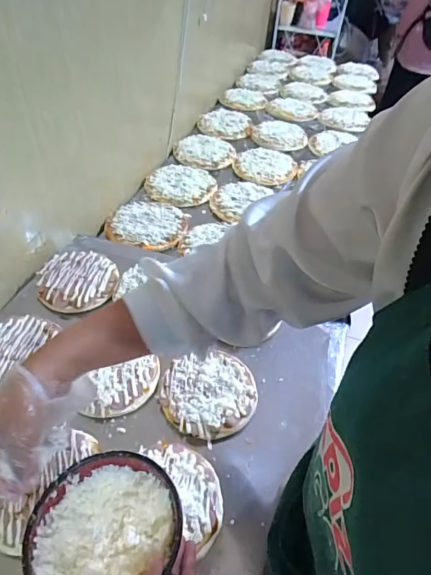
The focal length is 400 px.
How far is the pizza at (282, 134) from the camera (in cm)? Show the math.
Edges: (250, 129), (307, 142)
Physical span ≈ 22.1 cm
Apparent span = √((307 - 250)² + (142 - 129)²) = 58 px
Distance from the camera = focal length · physical span / apparent span = 400 · 22.1 / 58 = 152.4 cm
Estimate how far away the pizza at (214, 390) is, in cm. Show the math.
Edges: (158, 396), (258, 396)
Physical span ≈ 15.8 cm
Apparent span = 258 - 158 = 100 px
Distance from the camera = focal length · physical span / apparent span = 400 · 15.8 / 100 = 63.2 cm
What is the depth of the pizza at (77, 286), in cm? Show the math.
Edges: (36, 282), (118, 282)
Physical span ≈ 16.2 cm
Apparent span = 118 - 36 = 82 px
Distance from the camera = focal length · physical span / apparent span = 400 · 16.2 / 82 = 79.0 cm
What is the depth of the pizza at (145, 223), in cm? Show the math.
Edges: (109, 217), (183, 235)
Physical span ≈ 20.1 cm
Apparent span = √((183 - 109)² + (235 - 217)²) = 76 px
Distance from the camera = focal length · physical span / apparent span = 400 · 20.1 / 76 = 105.8 cm
